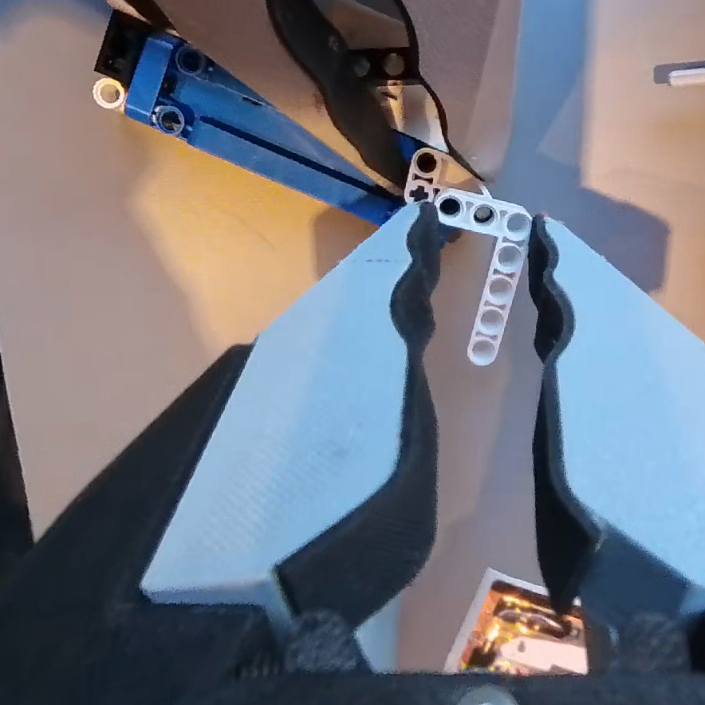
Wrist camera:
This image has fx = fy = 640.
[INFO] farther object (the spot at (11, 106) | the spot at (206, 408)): The spot at (11, 106).
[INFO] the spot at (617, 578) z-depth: 6.6 centimeters.
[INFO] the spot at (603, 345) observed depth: 9.0 centimeters.
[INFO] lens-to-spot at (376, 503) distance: 7.4 centimeters.
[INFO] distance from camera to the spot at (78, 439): 22.1 centimeters.
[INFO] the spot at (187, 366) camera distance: 20.5 centimeters.
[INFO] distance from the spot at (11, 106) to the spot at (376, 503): 17.1 centimeters.
